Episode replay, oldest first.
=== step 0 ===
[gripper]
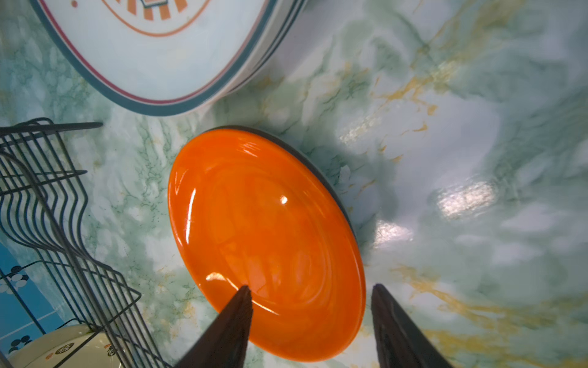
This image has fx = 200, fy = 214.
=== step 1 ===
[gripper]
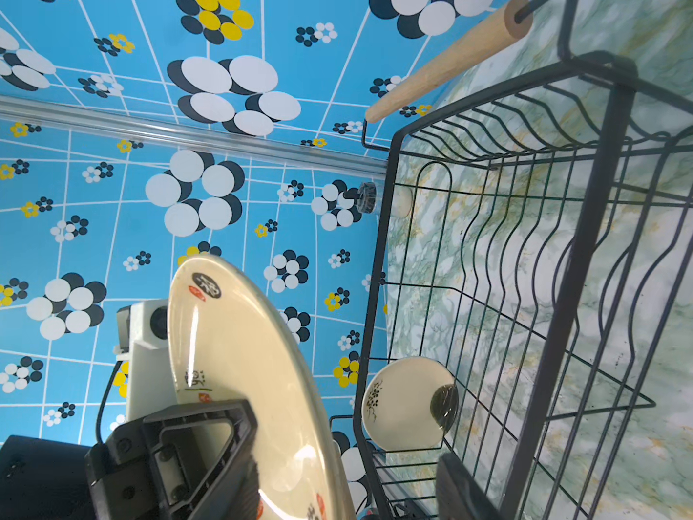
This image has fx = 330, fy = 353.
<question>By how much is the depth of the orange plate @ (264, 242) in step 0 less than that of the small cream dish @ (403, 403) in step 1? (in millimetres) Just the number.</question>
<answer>366</answer>
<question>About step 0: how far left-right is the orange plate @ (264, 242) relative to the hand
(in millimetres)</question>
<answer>31 to the left</answer>
